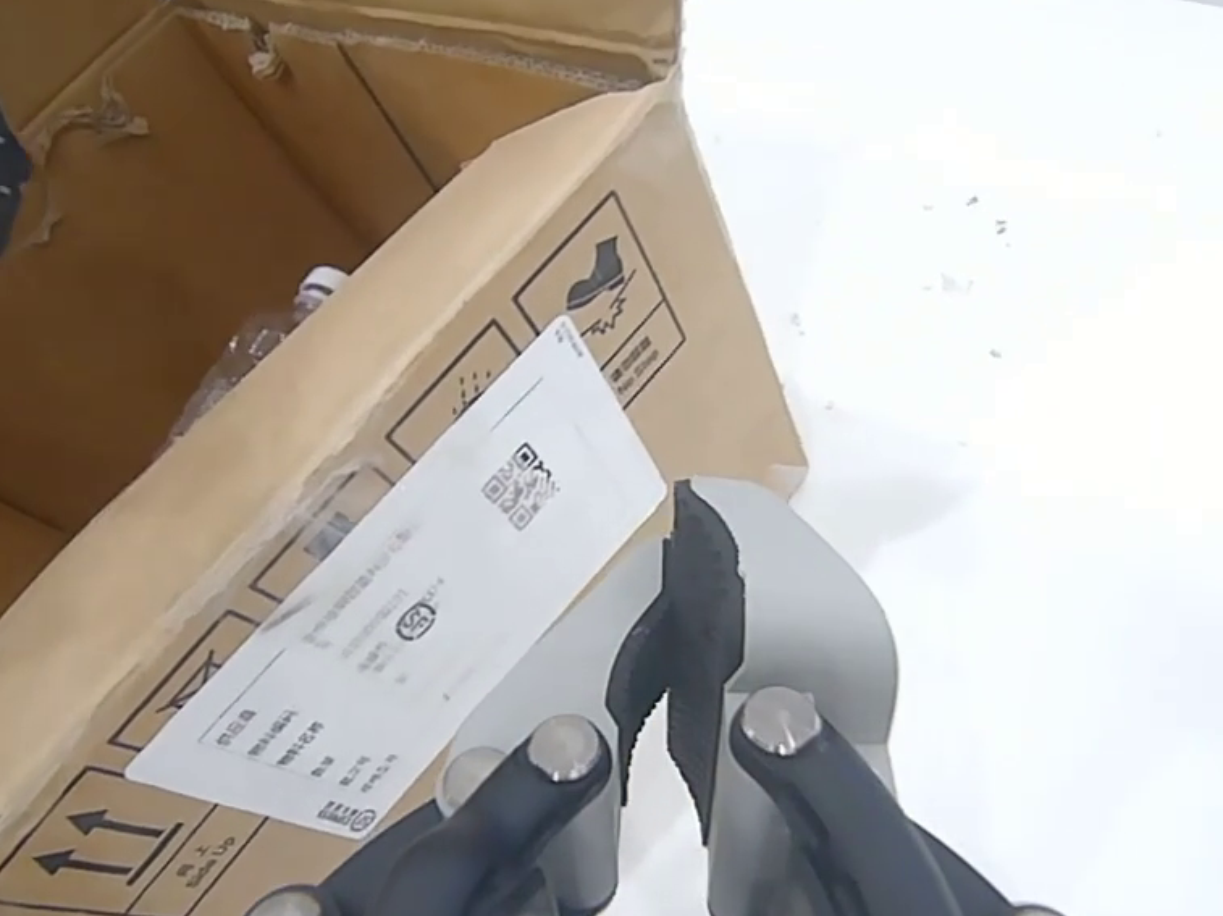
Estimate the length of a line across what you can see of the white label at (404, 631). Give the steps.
Physical size ~ 12.6 cm
Edge pixels: (239, 808), (618, 404)
Size in pixels = sqrt((618 - 239)**2 + (808 - 404)**2) = 554 px
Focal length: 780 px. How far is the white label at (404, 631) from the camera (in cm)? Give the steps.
Distance from the camera = focal length * physical size / size in pixels = 780 * 12.6 / 554 = 17.7 cm
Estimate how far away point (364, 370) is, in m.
0.152
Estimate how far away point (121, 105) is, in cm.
29.5
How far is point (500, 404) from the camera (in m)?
0.166
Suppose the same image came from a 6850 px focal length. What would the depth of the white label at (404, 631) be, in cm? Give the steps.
Distance from the camera = focal length * physical size / size in pixels = 6850 * 12.6 / 554 = 155.8 cm
